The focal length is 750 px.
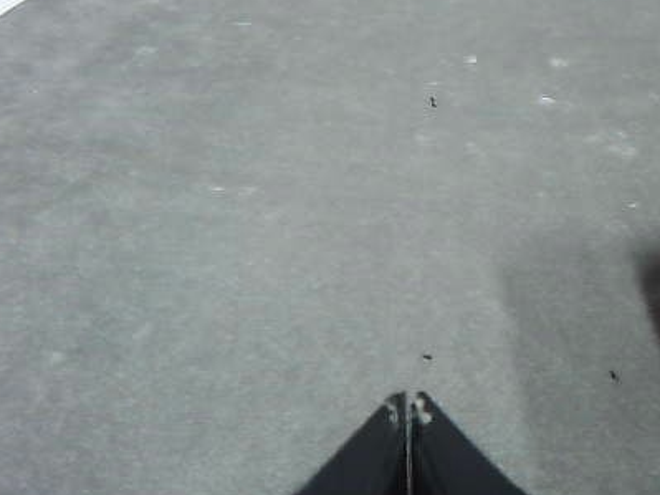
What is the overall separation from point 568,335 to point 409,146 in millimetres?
178

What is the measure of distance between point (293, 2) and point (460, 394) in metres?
0.479

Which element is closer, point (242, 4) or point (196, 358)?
point (196, 358)

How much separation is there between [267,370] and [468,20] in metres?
0.440

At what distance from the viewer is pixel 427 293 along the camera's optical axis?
329 mm

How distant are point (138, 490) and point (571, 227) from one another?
0.238m

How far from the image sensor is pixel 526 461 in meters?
0.252

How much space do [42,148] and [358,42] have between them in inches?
10.01

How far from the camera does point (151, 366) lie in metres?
0.296

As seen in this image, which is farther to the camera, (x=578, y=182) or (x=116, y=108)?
(x=116, y=108)

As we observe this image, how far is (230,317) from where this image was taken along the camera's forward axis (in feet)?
1.047

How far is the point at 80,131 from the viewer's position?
18.17 inches

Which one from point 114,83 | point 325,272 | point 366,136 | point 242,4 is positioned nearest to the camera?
point 325,272

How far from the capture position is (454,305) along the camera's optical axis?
322mm

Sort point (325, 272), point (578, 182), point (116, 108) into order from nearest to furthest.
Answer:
point (325, 272)
point (578, 182)
point (116, 108)

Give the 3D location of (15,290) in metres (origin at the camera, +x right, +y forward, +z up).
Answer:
(-0.133, 0.337, -0.019)

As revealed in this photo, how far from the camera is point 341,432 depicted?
0.870 feet

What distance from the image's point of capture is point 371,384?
0.284 meters

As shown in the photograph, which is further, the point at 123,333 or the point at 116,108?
the point at 116,108

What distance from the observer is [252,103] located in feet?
1.622

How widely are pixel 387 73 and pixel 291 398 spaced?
319 mm

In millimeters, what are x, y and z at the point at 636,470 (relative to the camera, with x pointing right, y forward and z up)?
(104, 246, -76)

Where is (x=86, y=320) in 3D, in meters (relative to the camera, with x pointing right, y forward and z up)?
(-0.099, 0.320, -0.030)
